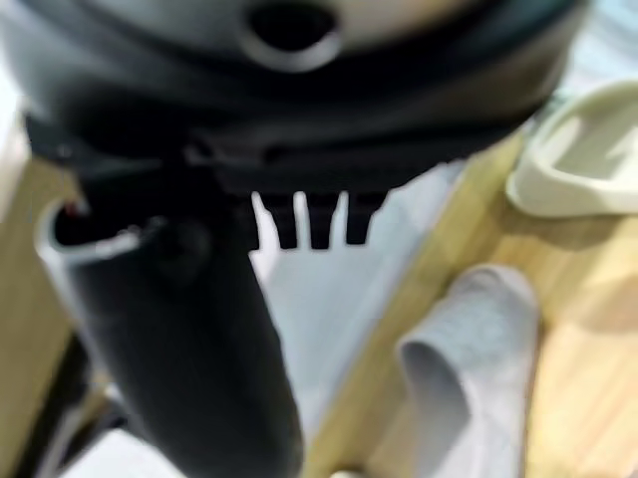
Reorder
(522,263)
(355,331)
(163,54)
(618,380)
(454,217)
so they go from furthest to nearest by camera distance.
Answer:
1. (355,331)
2. (454,217)
3. (522,263)
4. (618,380)
5. (163,54)

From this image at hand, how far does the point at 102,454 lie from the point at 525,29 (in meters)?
0.50

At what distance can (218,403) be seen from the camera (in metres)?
0.07

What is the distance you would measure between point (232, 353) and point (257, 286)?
16 millimetres

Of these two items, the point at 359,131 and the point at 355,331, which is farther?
the point at 355,331

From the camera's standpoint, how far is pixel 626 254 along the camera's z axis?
0.19m

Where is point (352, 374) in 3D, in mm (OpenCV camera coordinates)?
(40, 149, 353)

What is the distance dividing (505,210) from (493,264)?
56mm

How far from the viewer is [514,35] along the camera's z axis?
4.4 centimetres

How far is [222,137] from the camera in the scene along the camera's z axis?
53 millimetres

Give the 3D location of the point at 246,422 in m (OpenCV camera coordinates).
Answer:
(-0.018, 0.043, 0.075)

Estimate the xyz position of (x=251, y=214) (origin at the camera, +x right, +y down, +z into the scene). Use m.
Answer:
(-0.027, -0.014, 0.124)

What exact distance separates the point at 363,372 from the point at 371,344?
36 mm

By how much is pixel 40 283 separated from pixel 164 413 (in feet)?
0.64

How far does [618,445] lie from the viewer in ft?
0.52

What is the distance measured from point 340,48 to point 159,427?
0.09 meters

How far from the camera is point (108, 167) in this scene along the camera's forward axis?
0.06 metres

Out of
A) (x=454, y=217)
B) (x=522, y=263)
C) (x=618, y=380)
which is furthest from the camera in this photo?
(x=454, y=217)

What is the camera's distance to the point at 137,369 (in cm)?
6.3

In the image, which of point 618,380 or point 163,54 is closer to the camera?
point 163,54

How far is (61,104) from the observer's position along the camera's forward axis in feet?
0.15

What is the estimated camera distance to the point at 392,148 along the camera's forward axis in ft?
0.19
